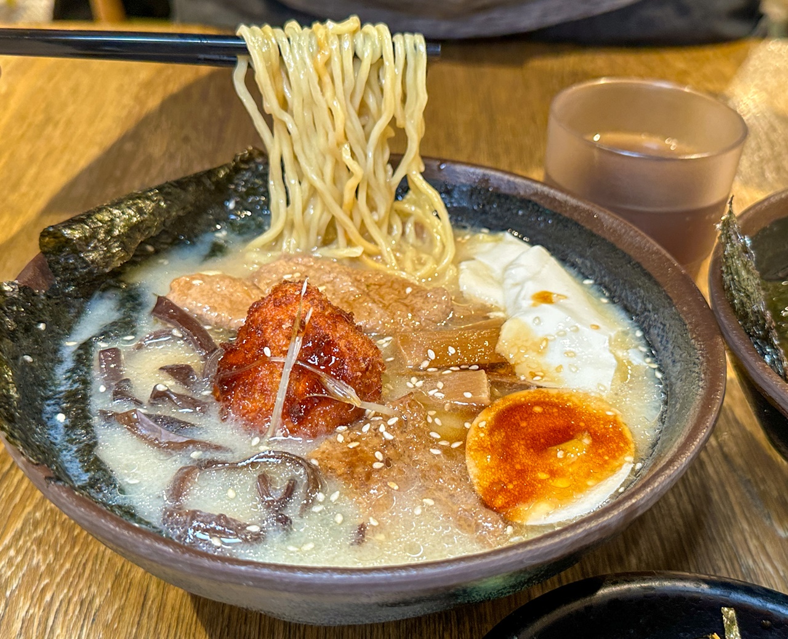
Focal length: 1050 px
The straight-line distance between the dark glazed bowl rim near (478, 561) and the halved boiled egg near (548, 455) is 5.8 cm.
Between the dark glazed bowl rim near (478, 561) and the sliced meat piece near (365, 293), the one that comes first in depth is the dark glazed bowl rim.
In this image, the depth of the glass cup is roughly 40.3 cm.
